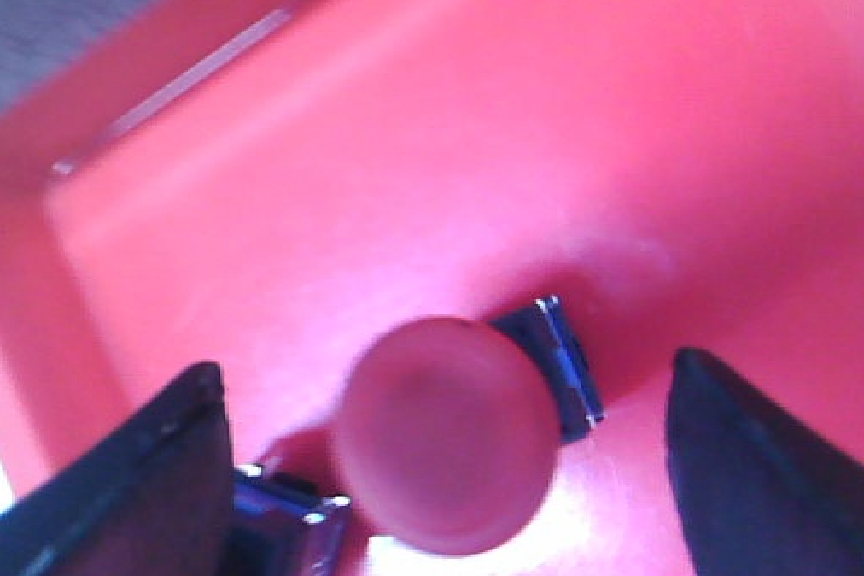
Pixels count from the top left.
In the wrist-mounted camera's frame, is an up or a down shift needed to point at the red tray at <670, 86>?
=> up
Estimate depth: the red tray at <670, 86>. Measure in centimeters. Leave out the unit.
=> 20.5
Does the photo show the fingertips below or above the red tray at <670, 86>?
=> below
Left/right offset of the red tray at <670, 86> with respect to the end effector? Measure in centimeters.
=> right by 5.2
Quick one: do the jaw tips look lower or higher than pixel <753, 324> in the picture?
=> lower
